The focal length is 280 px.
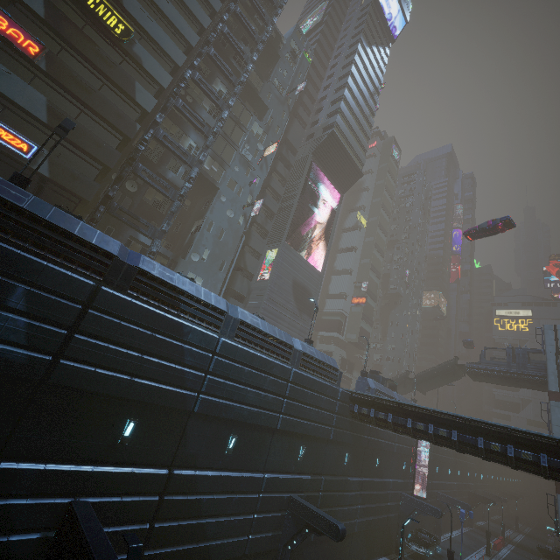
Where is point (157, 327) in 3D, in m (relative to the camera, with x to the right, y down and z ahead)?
(-5.29, 2.05, 12.04)

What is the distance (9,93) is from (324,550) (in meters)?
35.2

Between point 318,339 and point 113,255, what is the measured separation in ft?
171

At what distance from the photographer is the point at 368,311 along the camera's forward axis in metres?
61.8

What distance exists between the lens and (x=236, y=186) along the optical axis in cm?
3195

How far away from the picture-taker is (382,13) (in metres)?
54.2

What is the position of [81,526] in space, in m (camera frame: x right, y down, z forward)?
(-5.96, 7.41, 8.42)

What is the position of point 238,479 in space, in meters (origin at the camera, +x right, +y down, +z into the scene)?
(-2.15, 10.29, 14.47)

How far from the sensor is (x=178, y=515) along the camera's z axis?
12.2 meters

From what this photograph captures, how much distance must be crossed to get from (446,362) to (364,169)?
54.1 metres

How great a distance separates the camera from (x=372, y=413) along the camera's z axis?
20.8m

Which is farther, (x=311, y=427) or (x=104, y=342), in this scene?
(x=311, y=427)

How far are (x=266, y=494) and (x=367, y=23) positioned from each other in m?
70.0

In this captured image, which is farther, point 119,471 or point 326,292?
point 326,292

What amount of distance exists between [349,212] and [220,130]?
4997 centimetres

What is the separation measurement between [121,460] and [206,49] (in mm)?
33948

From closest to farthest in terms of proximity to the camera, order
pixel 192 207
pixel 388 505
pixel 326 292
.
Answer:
pixel 388 505, pixel 192 207, pixel 326 292

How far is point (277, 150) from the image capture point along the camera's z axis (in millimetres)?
40719

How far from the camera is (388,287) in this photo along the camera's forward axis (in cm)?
7744

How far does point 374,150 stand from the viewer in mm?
76500

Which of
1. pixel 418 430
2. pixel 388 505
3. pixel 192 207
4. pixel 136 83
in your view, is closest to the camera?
pixel 418 430

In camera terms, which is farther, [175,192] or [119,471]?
[175,192]

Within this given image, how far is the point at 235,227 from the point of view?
31.4 meters
